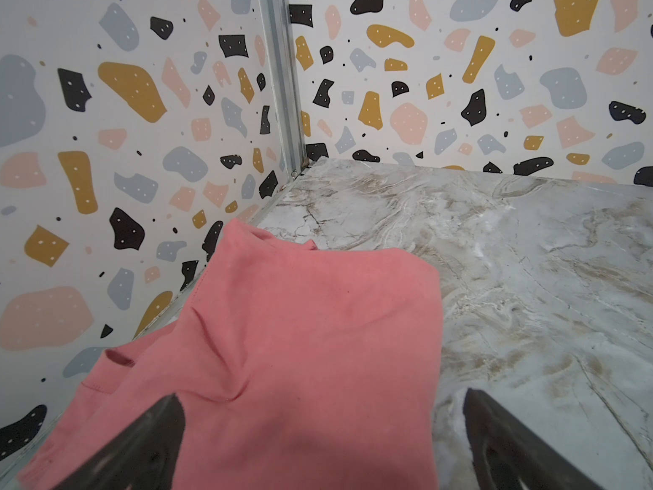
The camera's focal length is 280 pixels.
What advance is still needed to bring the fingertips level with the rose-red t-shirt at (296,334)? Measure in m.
Around 0.097 metres.
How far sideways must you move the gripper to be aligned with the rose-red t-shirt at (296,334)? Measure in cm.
Left: 1.8 centimetres.
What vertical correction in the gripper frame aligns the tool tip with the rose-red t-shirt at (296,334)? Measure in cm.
Down: 5.6 centimetres.
